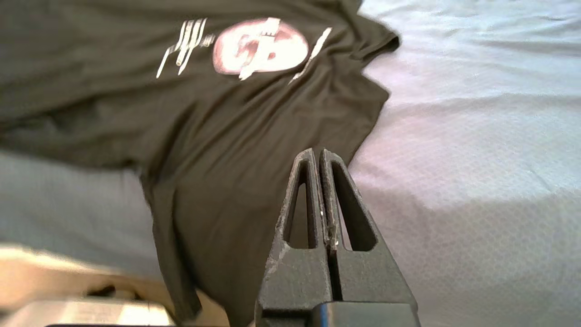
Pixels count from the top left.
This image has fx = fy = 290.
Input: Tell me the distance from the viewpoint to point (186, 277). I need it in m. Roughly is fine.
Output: Approx. 0.33 m
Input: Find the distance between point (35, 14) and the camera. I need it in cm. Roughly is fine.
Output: Approx. 46 cm
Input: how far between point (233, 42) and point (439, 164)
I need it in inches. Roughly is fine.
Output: Approx. 13 in
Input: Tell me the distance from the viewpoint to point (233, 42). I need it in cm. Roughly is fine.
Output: Approx. 44 cm
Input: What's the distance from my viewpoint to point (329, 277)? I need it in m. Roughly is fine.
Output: Approx. 0.08 m
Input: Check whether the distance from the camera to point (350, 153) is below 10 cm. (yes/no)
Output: No
